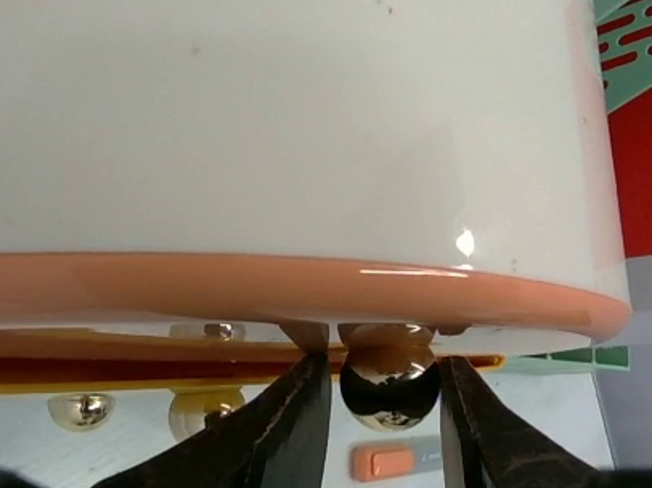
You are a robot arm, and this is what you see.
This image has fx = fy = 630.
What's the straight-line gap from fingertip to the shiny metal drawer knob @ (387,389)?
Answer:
about 1.5 cm
